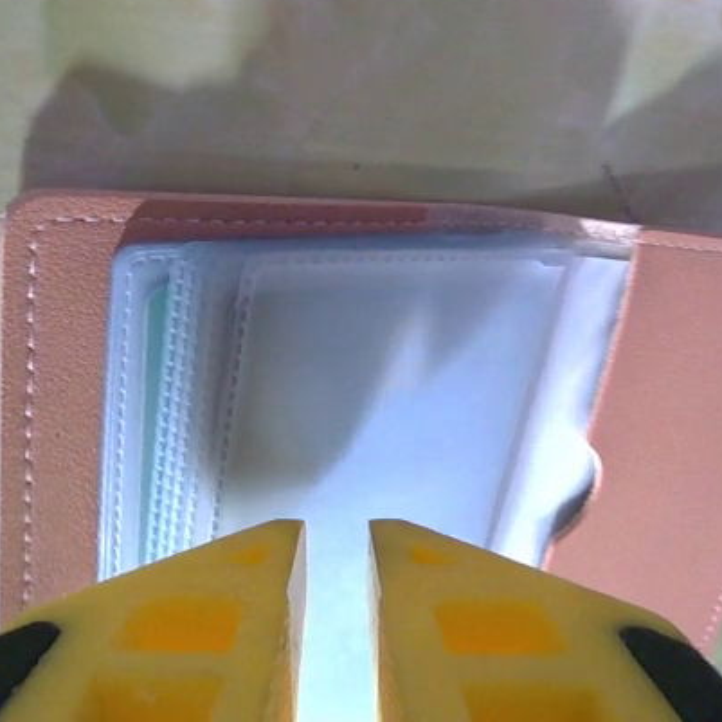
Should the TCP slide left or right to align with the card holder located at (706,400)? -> The answer is right.
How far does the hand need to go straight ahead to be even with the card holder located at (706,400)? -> The card holder located at (706,400): 0.045 m.
